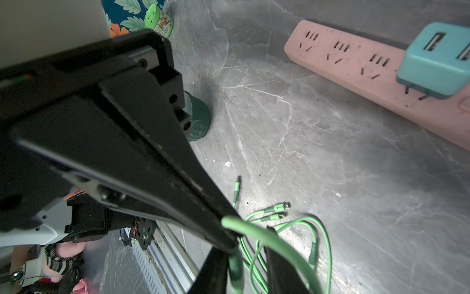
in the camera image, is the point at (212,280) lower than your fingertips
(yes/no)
yes
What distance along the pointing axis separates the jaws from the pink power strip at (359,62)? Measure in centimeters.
approximately 13.0 cm
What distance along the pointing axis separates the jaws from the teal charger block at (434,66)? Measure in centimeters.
approximately 6.2 cm
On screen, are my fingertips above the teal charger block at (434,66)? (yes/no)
no
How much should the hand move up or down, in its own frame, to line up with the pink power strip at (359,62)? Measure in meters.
0.081 m up
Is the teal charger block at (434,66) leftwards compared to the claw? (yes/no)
no
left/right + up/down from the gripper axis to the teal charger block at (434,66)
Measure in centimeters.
13.2 cm right, 8.1 cm up
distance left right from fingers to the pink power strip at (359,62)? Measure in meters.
0.123 m right
